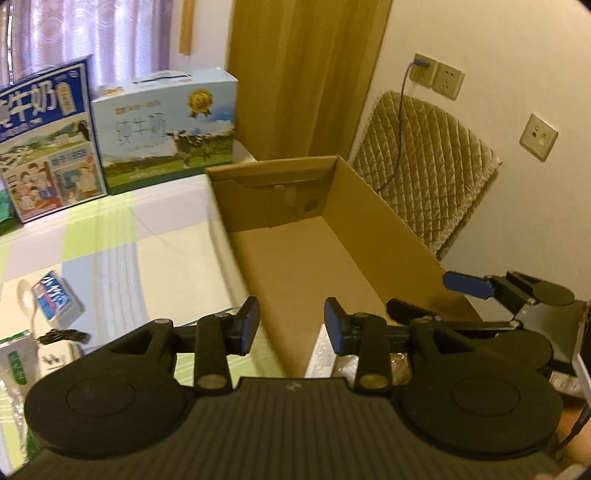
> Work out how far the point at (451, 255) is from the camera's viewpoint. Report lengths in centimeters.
It's 75.8 centimeters away.
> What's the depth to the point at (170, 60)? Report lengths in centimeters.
Depth: 101.9 centimeters.
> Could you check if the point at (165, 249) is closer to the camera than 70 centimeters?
Yes.
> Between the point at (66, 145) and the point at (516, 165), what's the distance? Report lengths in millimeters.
About 972 millimeters, straight-line.
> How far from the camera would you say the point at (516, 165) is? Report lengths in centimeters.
Depth: 50.6 centimeters.
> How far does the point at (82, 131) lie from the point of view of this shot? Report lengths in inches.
Roughly 13.7 inches from the viewpoint.
